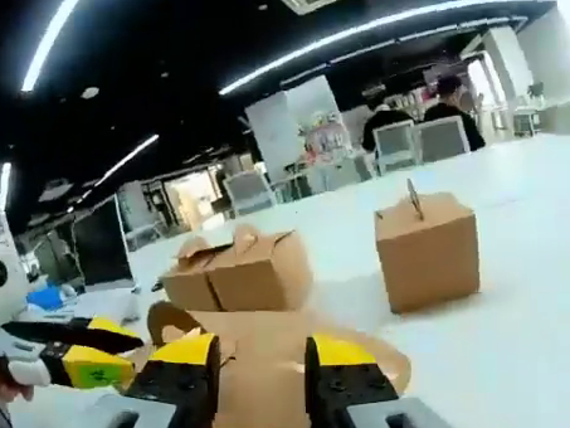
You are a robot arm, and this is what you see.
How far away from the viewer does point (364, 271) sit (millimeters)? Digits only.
347
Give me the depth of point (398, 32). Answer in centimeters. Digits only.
350.7
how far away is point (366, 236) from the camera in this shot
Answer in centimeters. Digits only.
47.2
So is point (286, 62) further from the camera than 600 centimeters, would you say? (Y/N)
N
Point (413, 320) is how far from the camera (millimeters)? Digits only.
213
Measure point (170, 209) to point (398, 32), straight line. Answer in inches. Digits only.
216.0
